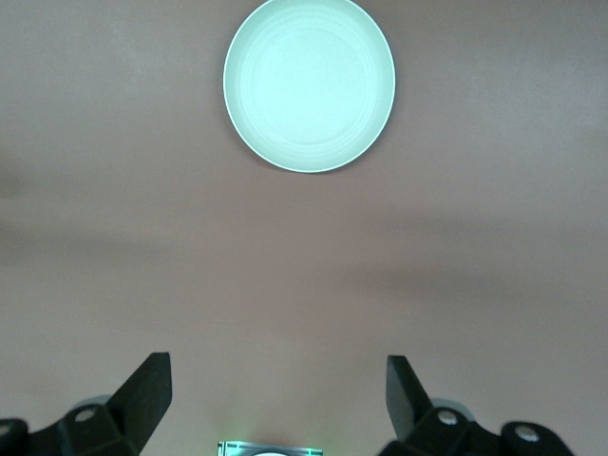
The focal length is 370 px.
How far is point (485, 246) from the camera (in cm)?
56.7
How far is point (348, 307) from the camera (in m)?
0.59
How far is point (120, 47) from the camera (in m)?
0.49
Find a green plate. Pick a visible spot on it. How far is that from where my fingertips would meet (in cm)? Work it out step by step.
Where the fingertips would meet: at (282, 363), depth ≈ 16.4 cm
Green plate: at (309, 68), depth ≈ 49.4 cm
Ahead = object depth - fingertip depth = 49.4 - 16.4 = 33.0 cm
Right of the fingertips ≈ 1.5 cm
Down from the fingertips ≈ -27.6 cm
Distance = √(ahead² + right² + down²) = √(33.0² + 1.5² + (-27.6)²) = 43.0 cm
